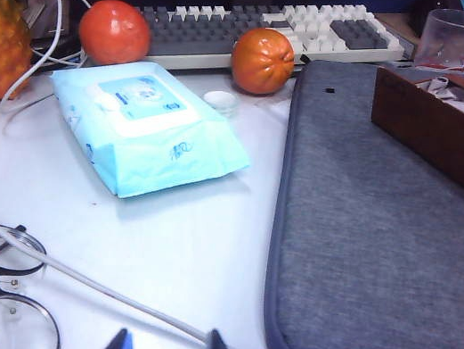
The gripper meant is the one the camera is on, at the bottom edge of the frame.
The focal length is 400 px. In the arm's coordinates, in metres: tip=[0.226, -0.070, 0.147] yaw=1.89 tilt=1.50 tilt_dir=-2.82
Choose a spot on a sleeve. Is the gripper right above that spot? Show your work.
Sleeve: pixel (379, 227)
Where the gripper would land: below the picture
Offset right in the picture ~ 0.128 m
Offset up in the picture ~ 0.160 m
Picture right, in the arm's axes = (cos(yaw), sin(yaw)) = (cos(1.89), sin(1.89)) = (-0.314, 0.949)
Picture up, in the arm's axes = (-sin(yaw), cos(yaw)) = (-0.949, -0.314)
Move = offset right * picture right + offset up * picture up = 0.128 * (-0.314, 0.949) + 0.160 * (-0.949, -0.314) = (-0.192, 0.071) m
Goal = tip + move = (0.226, -0.070) + (-0.192, 0.071) = (0.034, 0.001) m
Distance to move = sqrt((-0.192)**2 + 0.071**2) = 0.205 m
Lined up (within 0.02 m)? 0.205 >= 0.02, so no
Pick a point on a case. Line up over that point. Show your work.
Case: pixel (433, 128)
Where the gripper would land: below the picture
Offset right in the picture ~ 0.188 m
Offset up in the picture ~ 0.239 m
Picture right, in the arm's axes = (cos(yaw), sin(yaw)) = (cos(1.89), sin(1.89)) = (-0.314, 0.949)
Picture up, in the arm's axes = (-sin(yaw), cos(yaw)) = (-0.949, -0.314)
Move = offset right * picture right + offset up * picture up = 0.188 * (-0.314, 0.949) + 0.239 * (-0.949, -0.314) = (-0.286, 0.103) m
Goal = tip + move = (0.226, -0.070) + (-0.286, 0.103) = (-0.060, 0.033) m
Distance to move = sqrt((-0.286)**2 + 0.103**2) = 0.304 m
Lined up before the move (within 0.02 m)? 0.304 >= 0.02, so no
